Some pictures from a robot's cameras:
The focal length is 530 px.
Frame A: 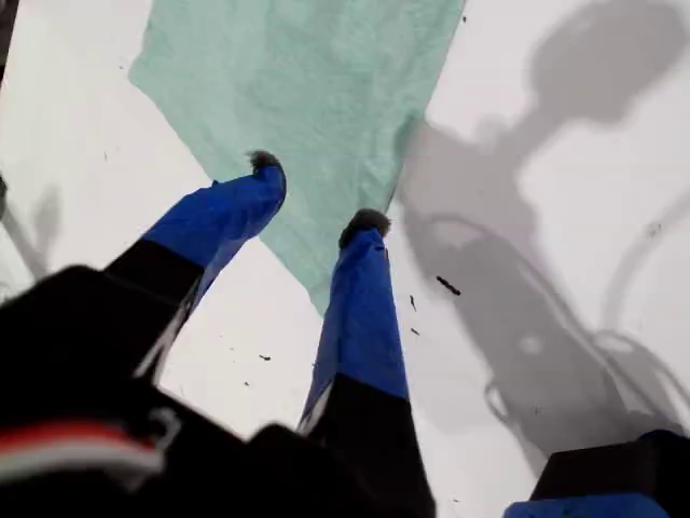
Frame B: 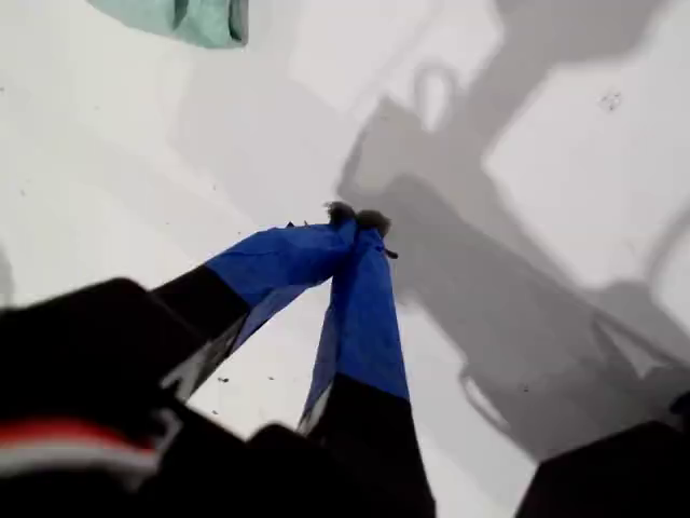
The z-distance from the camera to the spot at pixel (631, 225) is 15.5 centimeters.
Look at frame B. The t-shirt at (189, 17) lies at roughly 23.4 centimeters from the camera.
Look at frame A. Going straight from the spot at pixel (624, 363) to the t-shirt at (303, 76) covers 23.2 centimeters.
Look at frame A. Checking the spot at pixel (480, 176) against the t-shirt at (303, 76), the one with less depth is the spot at pixel (480, 176).
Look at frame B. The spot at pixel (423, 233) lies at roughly 20.0 centimeters from the camera.
